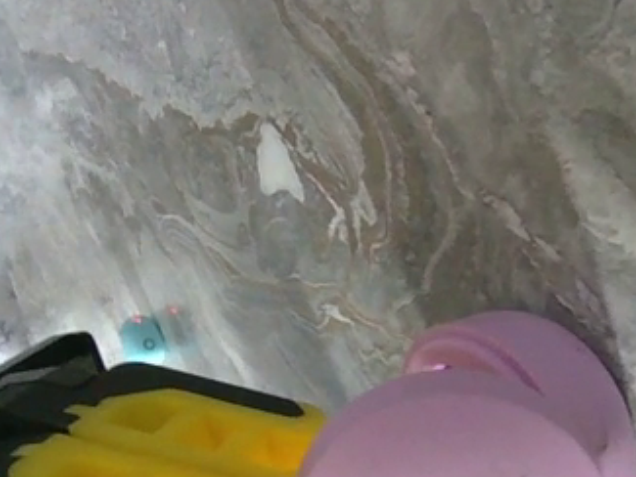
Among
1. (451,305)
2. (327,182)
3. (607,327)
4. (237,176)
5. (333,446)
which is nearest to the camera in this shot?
(333,446)

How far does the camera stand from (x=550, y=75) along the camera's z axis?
10.3 cm

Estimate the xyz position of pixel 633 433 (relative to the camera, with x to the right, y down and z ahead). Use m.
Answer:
(0.045, 0.028, 0.103)

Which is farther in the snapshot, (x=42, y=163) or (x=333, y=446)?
(x=42, y=163)

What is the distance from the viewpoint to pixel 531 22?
4.09 inches

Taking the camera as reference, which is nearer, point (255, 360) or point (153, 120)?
point (255, 360)

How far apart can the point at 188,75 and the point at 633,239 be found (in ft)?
0.47

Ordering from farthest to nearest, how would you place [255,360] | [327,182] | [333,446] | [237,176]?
[255,360] > [237,176] > [327,182] > [333,446]

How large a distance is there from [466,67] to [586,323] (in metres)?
0.04

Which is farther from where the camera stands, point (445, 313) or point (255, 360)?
point (255, 360)

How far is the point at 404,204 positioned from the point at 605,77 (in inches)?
2.03

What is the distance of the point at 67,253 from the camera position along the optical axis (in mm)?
422

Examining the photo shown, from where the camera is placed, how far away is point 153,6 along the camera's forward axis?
0.729 feet

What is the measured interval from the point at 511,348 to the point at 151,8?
163 mm

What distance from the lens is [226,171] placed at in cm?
20.8

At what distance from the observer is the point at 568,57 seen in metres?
0.10

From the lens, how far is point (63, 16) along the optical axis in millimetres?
303

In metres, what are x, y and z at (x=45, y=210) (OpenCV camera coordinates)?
(-0.150, -0.015, 0.442)

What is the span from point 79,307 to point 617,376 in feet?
1.24

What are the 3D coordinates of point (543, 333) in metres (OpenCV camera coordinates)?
(0.033, 0.014, 0.108)

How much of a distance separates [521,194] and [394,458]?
0.05 m

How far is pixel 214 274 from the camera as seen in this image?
0.24m

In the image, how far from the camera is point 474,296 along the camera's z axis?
0.13m
